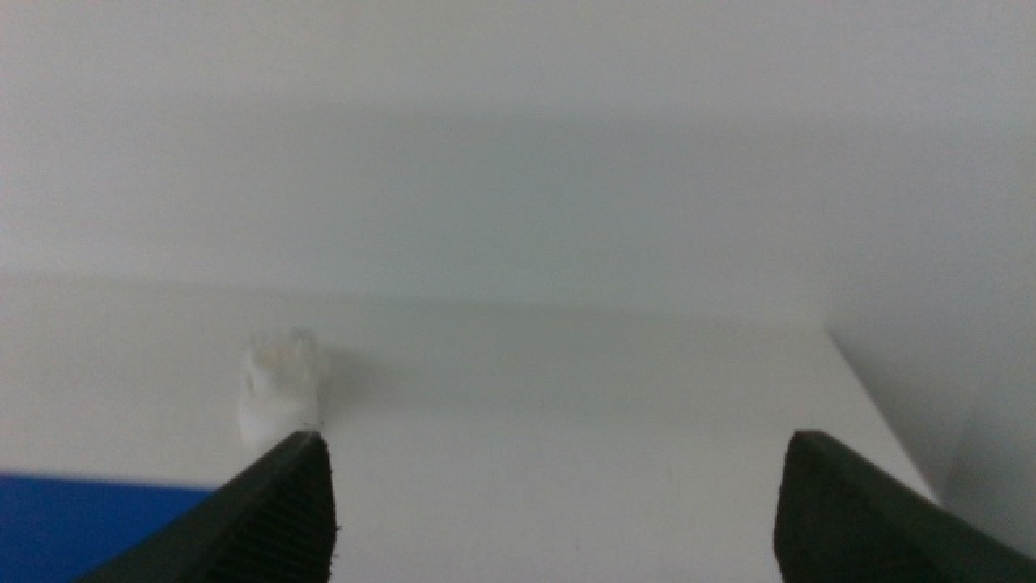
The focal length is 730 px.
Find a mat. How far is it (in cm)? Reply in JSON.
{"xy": [97, 519], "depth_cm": 38.8}
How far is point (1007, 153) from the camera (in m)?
0.581
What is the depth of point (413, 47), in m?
0.591
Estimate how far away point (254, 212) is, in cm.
66.1
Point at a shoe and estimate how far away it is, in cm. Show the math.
Pixel: (279, 386)
Edges: (241, 389), (320, 397)
Size in pixels = √((320 - 241)² + (397 - 389)²) = 79 px
Actual size ≈ 4.9 cm
Distance = focal length · actual size / size in pixels = 730 · 4.9 / 79 = 45.3 cm
